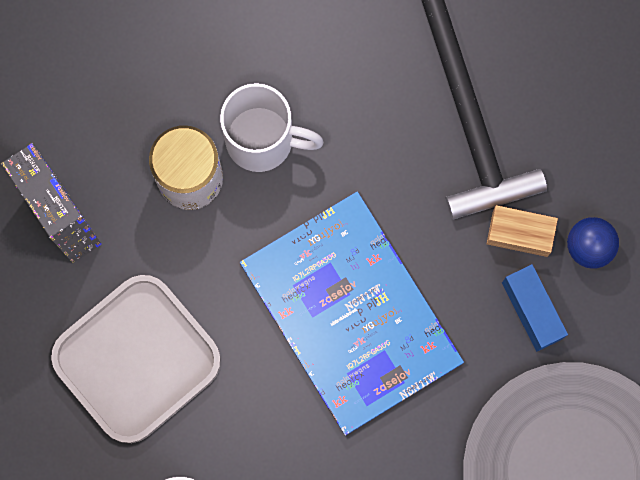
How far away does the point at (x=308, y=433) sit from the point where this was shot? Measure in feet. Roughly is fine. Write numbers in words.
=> seven feet
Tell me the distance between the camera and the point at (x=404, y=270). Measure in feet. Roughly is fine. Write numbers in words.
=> seven feet
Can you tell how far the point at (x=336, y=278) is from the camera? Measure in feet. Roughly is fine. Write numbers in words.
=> seven feet
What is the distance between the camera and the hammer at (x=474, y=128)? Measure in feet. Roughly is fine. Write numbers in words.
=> seven feet
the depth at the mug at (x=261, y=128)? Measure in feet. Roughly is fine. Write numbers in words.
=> seven feet
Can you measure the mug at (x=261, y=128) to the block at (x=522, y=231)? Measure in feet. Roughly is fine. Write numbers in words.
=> one foot
